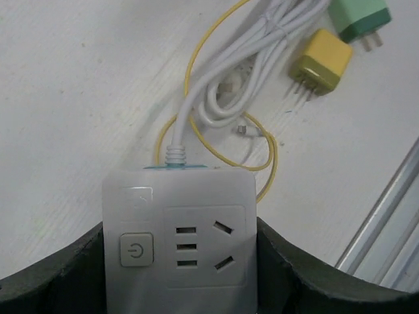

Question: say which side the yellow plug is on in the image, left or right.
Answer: right

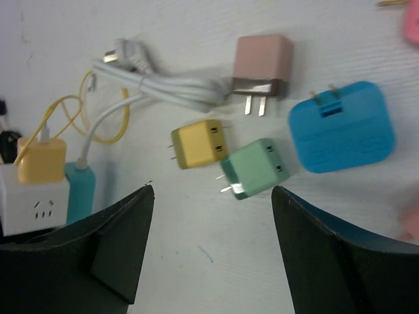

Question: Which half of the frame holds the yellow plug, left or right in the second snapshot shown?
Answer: left

